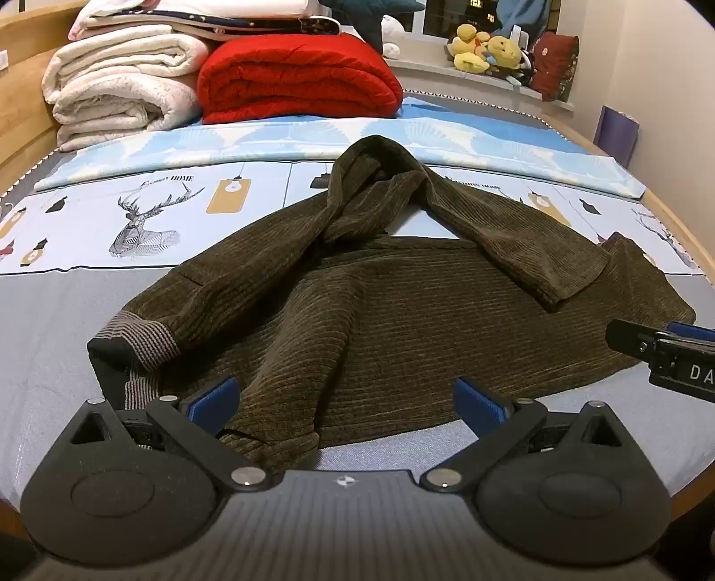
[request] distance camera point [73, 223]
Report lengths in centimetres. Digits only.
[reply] 45.8
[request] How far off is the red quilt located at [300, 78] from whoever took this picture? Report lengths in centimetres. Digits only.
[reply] 72.3
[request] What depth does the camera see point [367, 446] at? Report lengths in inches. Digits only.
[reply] 9.9
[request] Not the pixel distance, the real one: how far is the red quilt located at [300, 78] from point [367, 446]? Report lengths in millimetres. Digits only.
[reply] 848
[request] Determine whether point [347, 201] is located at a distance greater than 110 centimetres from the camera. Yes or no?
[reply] no
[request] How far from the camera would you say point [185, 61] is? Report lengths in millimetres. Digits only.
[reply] 670
